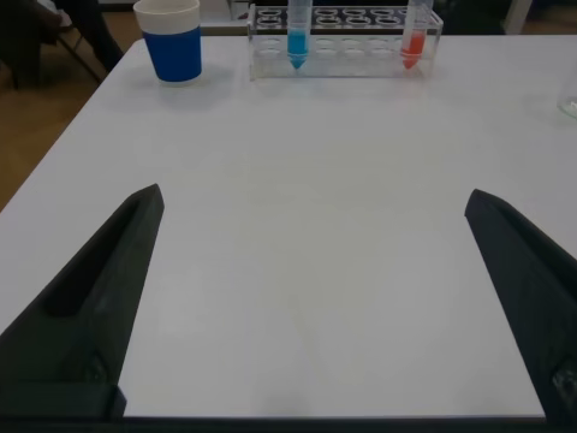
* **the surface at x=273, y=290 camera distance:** 27.5 cm
